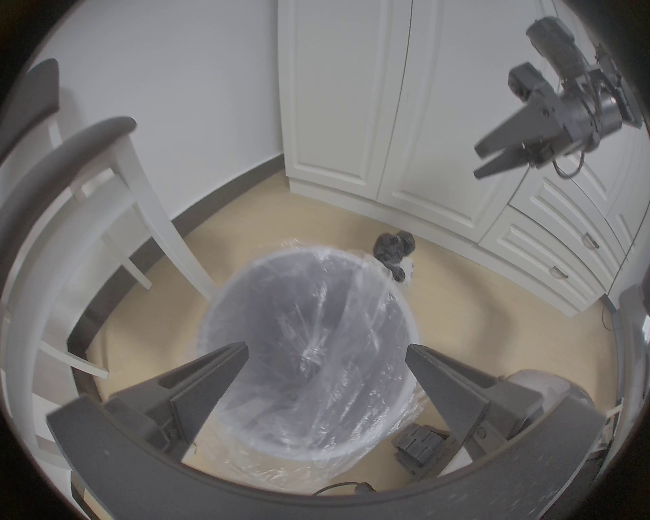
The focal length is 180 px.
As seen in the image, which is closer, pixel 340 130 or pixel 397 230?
pixel 340 130

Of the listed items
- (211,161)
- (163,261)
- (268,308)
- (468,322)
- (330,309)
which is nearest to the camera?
(268,308)

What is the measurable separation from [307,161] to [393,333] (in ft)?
2.126

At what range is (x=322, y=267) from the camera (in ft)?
0.823

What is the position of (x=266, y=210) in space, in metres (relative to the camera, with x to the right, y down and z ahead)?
(-0.238, -0.209, 0.689)

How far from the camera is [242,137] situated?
0.627 meters

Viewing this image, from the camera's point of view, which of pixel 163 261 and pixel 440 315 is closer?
pixel 440 315

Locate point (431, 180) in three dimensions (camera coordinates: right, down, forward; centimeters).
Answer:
(32.3, -24.4, 45.0)

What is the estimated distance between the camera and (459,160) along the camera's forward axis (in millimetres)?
367

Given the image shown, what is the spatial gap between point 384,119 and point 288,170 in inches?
17.01

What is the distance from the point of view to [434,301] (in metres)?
0.449

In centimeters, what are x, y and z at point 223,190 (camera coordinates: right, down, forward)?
(-44.4, -31.3, 67.4)

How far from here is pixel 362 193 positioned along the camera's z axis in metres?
0.604

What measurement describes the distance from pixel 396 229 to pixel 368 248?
0.169 m

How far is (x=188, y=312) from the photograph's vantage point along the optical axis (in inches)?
15.41

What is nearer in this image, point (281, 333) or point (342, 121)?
point (281, 333)

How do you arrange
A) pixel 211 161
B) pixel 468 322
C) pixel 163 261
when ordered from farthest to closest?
pixel 211 161, pixel 163 261, pixel 468 322

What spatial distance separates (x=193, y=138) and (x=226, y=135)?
148mm

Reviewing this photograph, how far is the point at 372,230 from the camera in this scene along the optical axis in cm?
63.1

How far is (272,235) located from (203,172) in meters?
0.389

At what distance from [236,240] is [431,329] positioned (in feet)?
2.184

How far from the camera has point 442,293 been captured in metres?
0.467

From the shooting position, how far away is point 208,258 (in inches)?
20.38
